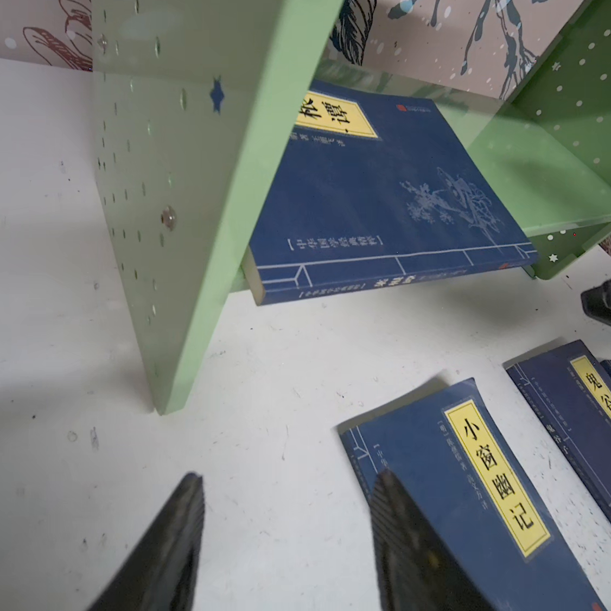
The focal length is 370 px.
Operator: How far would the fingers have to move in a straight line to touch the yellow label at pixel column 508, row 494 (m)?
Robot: roughly 0.241 m
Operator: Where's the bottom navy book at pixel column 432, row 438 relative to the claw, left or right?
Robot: right
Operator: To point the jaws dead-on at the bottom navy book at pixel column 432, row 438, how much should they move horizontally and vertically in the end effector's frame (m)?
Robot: right by 0.105 m; down by 0.126 m
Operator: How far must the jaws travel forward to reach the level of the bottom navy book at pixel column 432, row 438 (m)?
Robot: roughly 0.123 m
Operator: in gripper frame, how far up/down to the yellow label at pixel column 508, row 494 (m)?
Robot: down by 0.153 m
